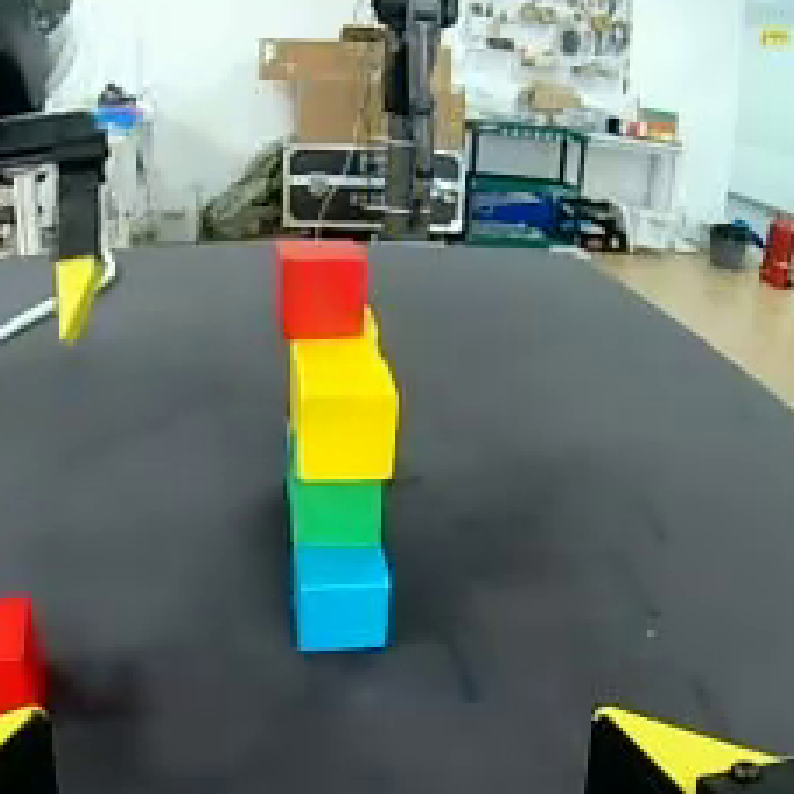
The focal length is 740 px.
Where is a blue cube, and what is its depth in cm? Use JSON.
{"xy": [337, 582], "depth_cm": 23.7}
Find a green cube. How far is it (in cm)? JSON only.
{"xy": [330, 512], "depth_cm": 24.4}
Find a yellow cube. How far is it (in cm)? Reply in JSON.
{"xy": [344, 407], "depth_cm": 22.1}
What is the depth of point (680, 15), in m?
3.951
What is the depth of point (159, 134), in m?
4.113
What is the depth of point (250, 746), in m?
0.211
